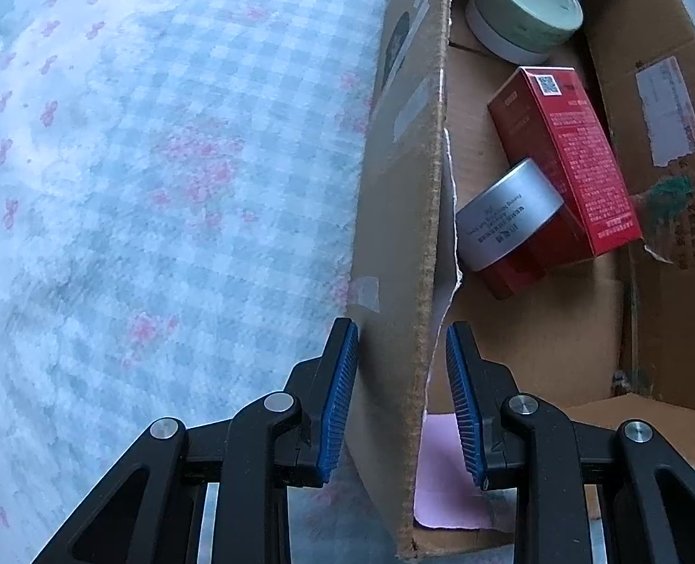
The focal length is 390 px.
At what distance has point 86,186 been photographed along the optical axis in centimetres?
15.8

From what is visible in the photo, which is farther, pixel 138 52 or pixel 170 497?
pixel 138 52

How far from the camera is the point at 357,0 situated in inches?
7.66

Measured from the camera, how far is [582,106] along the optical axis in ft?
0.482

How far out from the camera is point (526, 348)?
17.6 centimetres

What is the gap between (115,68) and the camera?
0.167 metres

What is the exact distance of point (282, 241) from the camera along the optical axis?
17.0 cm

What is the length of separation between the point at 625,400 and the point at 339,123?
21.5 cm

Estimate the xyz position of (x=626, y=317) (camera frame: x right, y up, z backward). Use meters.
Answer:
(0.164, -0.026, -0.184)

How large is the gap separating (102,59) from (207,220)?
0.133 meters

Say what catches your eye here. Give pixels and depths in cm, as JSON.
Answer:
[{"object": "open cardboard box", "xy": [404, 201], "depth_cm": 10.5}, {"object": "red carton", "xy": [564, 158], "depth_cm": 14.2}, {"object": "silver-lidded red jar", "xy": [504, 223], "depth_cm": 14.2}, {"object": "pale green tin", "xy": [523, 7], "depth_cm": 15.7}, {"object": "blue checked cover", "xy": [122, 133], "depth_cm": 16.4}]

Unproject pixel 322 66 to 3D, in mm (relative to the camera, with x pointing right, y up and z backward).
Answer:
(-17, 116, -185)

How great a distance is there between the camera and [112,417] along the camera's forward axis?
5.74 inches

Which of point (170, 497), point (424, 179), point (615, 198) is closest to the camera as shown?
point (170, 497)

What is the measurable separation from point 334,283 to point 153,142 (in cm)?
11.5

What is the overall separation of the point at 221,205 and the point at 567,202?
0.155m

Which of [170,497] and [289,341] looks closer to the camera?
[170,497]

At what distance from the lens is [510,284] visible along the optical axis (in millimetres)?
163
